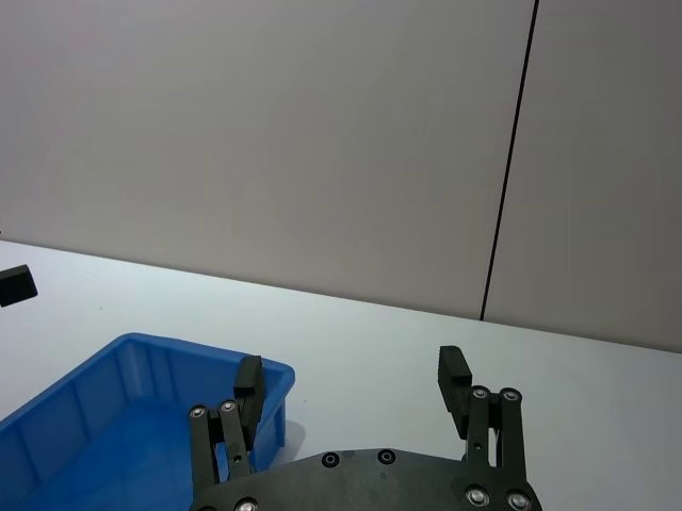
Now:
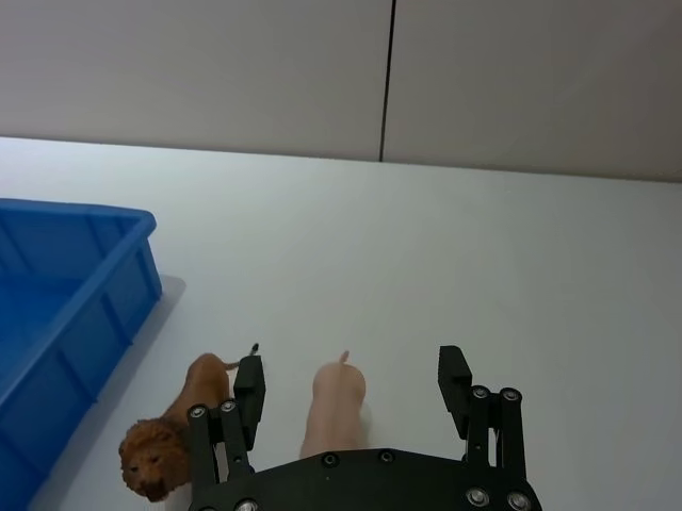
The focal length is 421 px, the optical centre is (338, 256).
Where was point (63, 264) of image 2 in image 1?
[206, 399]
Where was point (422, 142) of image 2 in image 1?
[524, 306]
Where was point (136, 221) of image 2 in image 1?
[281, 375]
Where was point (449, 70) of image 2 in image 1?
[553, 247]
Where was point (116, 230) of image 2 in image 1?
hidden
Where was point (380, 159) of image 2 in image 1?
[482, 317]
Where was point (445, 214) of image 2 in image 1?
[552, 386]
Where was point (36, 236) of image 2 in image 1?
[192, 373]
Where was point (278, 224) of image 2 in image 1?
[388, 378]
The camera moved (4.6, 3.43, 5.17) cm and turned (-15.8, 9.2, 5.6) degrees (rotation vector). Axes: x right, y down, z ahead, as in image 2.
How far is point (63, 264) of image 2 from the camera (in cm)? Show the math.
Match in image 1: (206, 399)
Lens distortion: small
Corrected for the turn = (206, 399) rotated by (15.8, -9.2, -5.6) degrees = (147, 298)
Parallax in x = 147 - 63 = 84 px
Pixels from centre = 147 - 338 = -191 px
Depth = (focal length * move right - pixels from centre * move ahead) / parallax = (421 * 4.6 - (-191) * 5.17) / 84 = (1936.6 - (-987.47)) / 84 = 2924.07 / 84 = 34.8 cm
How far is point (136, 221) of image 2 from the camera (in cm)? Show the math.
Match in image 1: (281, 375)
Lens distortion: small
Corrected for the turn = (281, 375) rotated by (15.8, -9.2, -5.6) degrees = (220, 266)
Parallax in x = 220 - 136 = 84 px
Pixels from centre = 220 - 338 = -118 px
Depth = (focal length * move right - pixels from centre * move ahead) / parallax = (421 * 4.6 - (-118) * 5.17) / 84 = (1936.6 - (-610.06)) / 84 = 2546.66 / 84 = 30.3 cm
